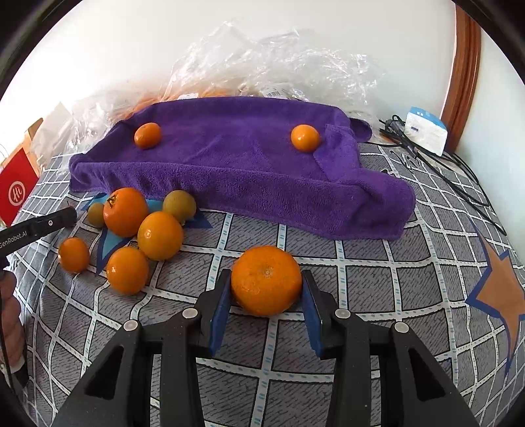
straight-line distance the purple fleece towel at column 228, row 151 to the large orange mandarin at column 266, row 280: 16.5 cm
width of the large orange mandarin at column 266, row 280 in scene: 3.7 cm
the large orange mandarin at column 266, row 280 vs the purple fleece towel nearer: the large orange mandarin
